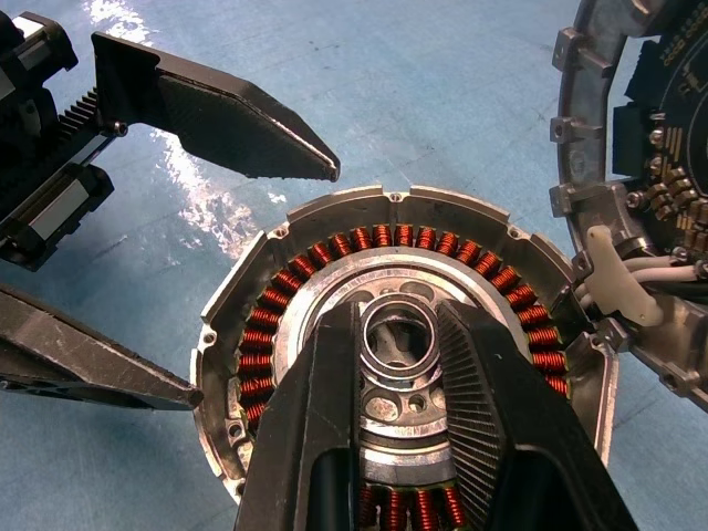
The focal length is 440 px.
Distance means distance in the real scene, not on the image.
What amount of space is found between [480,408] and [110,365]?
65 mm

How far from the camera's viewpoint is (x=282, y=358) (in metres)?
0.11

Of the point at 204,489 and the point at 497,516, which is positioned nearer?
the point at 497,516

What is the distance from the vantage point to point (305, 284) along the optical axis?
0.11m

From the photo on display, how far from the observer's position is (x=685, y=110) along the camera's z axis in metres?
0.08

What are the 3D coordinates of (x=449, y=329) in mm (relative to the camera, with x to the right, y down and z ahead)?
(21, 13, 90)

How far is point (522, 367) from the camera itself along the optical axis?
0.07m

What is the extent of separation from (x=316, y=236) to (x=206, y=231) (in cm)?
6.5

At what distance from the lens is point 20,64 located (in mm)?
107

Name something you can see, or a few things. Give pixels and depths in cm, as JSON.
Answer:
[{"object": "motor housing", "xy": [409, 365], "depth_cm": 10.0}]

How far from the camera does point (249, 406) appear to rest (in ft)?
0.34

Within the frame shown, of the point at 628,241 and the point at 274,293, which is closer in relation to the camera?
the point at 628,241

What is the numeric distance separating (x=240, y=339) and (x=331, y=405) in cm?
5.0

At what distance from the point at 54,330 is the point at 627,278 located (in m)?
0.11

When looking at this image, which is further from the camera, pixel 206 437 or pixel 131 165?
pixel 131 165

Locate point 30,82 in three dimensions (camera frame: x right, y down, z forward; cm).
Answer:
(-8.2, -4.8, 11.1)

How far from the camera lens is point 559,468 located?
0.06 metres

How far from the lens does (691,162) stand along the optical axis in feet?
0.25
